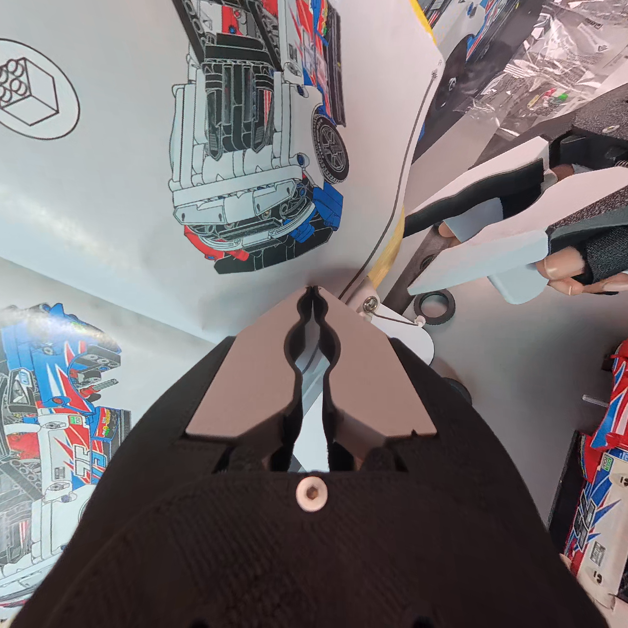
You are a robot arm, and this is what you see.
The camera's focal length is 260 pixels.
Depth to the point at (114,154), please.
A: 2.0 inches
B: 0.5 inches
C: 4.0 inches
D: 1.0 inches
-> C
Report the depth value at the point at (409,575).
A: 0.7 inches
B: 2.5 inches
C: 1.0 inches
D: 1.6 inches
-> D
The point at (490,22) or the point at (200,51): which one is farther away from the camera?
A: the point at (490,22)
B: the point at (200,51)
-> A
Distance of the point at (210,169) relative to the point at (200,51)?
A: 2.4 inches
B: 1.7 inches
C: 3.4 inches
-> B
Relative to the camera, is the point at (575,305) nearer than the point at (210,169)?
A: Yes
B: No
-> B
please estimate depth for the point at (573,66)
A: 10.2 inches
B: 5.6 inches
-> A
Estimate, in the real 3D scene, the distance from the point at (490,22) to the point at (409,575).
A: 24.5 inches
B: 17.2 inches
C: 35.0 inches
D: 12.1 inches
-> B
